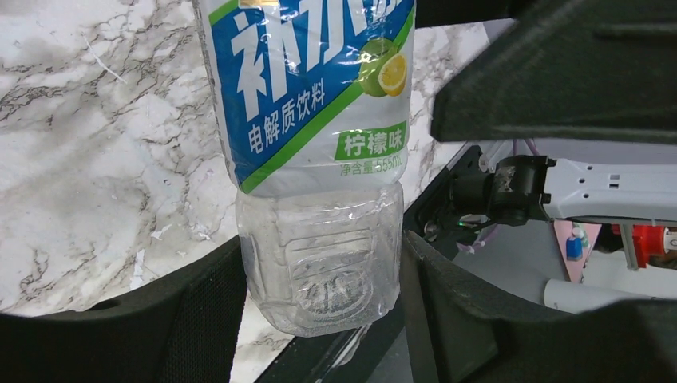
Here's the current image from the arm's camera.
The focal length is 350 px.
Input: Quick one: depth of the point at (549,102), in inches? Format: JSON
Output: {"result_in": 3.0}
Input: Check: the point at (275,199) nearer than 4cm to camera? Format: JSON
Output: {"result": false}
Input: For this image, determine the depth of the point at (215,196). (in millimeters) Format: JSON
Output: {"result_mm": 320}
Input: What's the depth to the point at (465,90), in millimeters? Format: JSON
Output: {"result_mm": 72}
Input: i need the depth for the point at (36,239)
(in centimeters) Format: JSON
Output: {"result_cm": 24.1}
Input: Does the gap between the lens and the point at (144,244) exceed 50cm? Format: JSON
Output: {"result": false}
